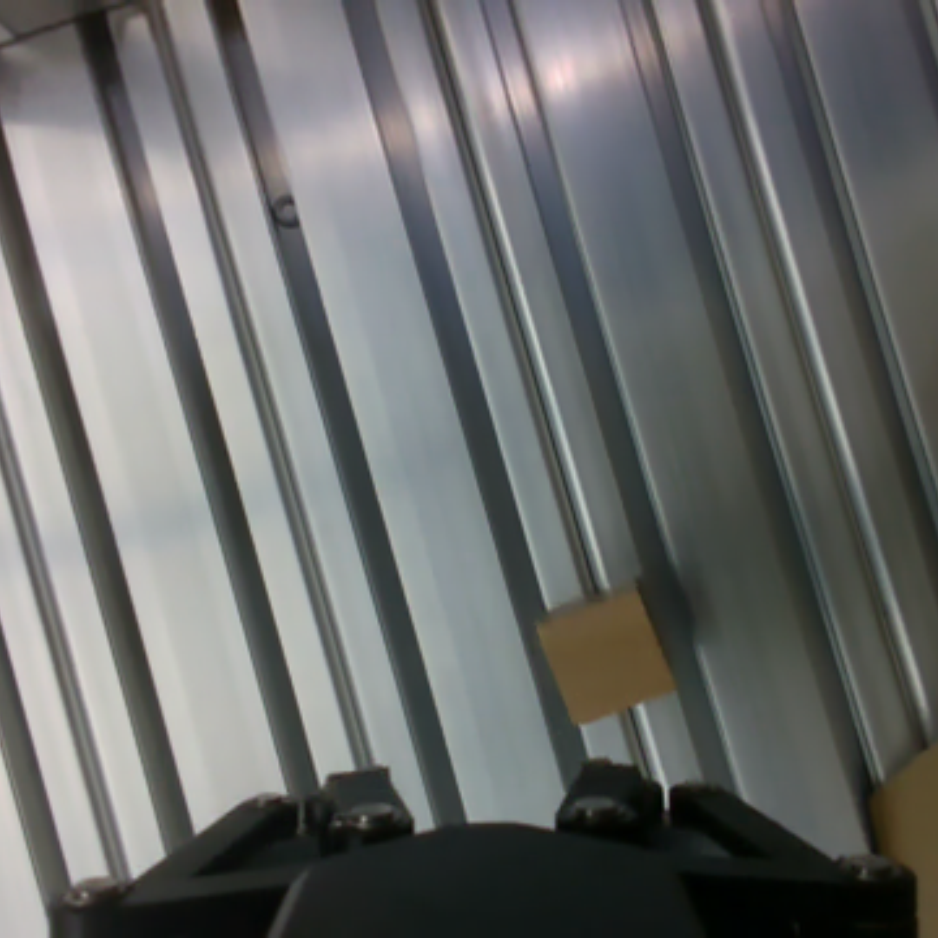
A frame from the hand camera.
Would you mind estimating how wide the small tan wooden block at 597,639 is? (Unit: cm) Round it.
The small tan wooden block at 597,639: about 3 centimetres.

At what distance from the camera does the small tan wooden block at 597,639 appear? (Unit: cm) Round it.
33 centimetres, roughly.

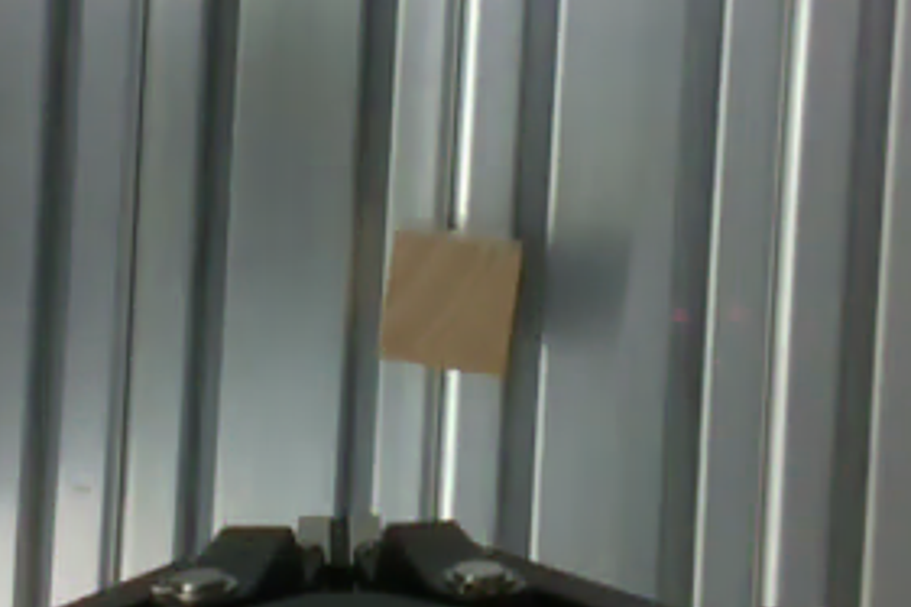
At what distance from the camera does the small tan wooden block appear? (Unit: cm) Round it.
33 centimetres, roughly.

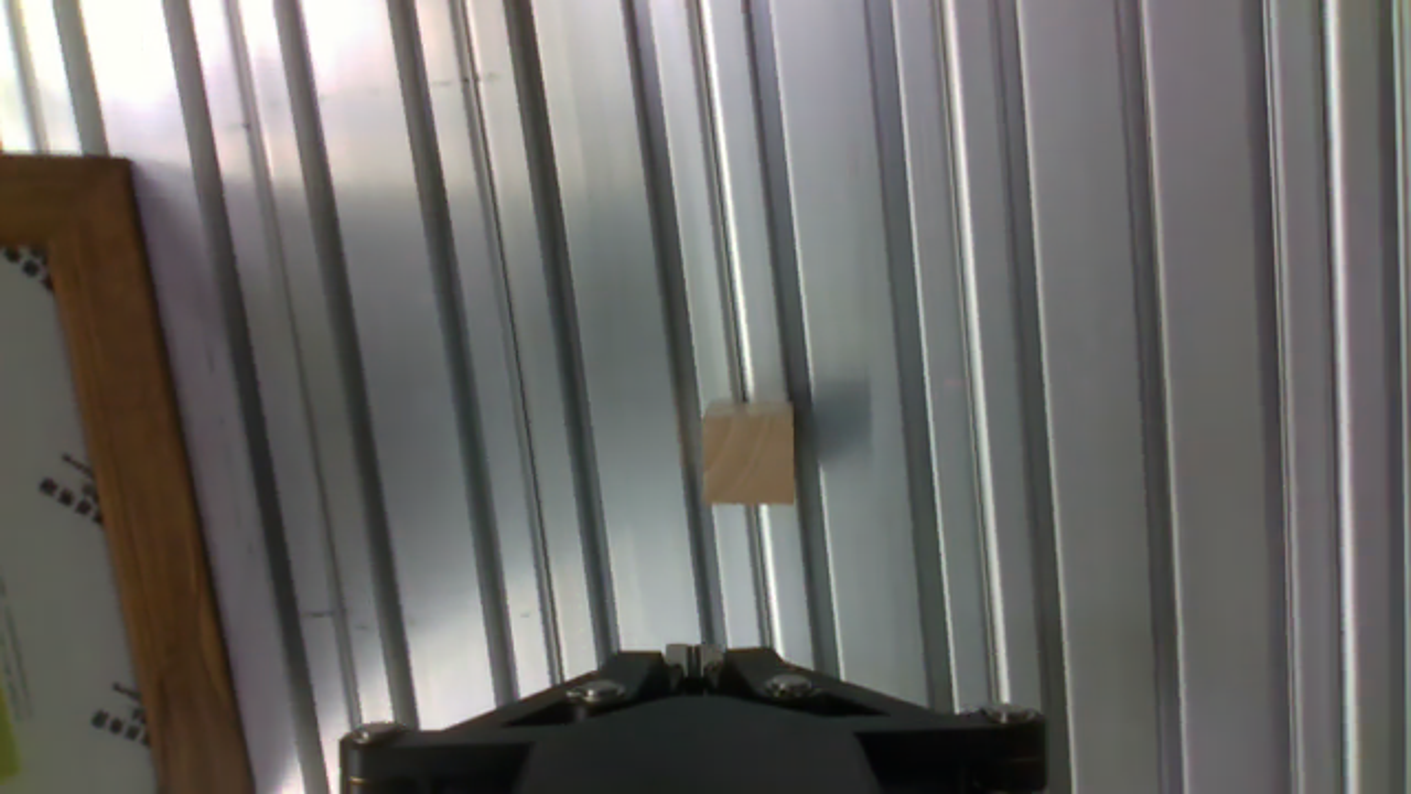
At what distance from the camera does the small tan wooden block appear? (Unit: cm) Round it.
33 centimetres, roughly.

